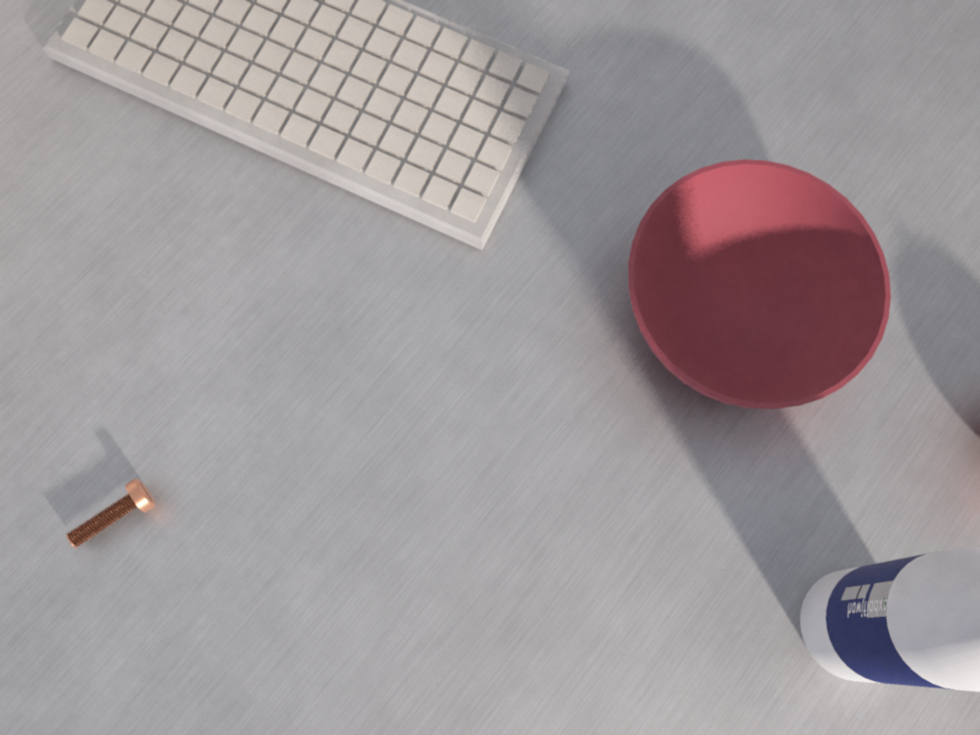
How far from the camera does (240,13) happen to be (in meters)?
0.630

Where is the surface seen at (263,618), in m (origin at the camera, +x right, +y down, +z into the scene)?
(-0.124, 0.137, 0.549)

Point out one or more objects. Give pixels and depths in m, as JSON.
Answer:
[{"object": "bowl", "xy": [759, 284], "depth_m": 0.607}, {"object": "bolt", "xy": [113, 513], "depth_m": 0.548}]

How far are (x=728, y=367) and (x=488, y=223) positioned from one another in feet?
0.544

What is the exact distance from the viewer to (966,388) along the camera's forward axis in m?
0.599

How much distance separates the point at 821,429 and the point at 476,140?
269 millimetres

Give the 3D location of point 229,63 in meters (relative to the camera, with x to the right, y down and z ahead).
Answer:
(-0.161, -0.188, 0.620)

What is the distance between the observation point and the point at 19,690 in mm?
534

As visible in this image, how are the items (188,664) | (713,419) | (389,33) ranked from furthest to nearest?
(389,33)
(713,419)
(188,664)

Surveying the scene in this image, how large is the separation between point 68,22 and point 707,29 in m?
0.407

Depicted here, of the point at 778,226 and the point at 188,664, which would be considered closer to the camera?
the point at 188,664

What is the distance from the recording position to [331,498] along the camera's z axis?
0.567m

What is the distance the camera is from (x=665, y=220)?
58.8 cm

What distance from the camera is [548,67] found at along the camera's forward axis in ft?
2.069

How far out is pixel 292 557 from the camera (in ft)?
1.831

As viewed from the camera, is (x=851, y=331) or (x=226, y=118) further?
(x=226, y=118)

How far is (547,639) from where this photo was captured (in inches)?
21.70

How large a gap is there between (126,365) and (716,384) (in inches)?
13.44
